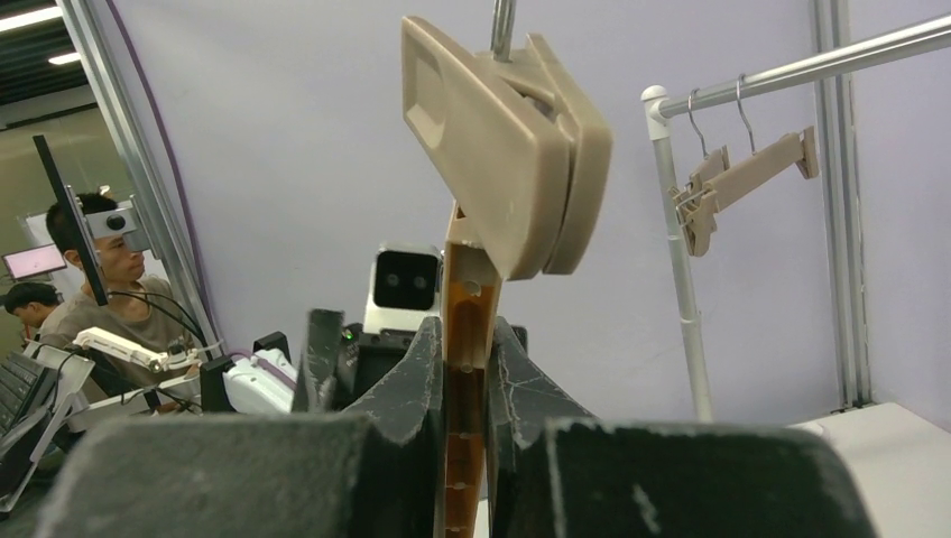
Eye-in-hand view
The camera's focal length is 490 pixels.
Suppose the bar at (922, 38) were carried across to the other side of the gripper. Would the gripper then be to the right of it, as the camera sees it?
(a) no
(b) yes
b
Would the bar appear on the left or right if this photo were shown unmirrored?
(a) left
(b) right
b
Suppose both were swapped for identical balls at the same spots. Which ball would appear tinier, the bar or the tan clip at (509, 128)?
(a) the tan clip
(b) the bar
b
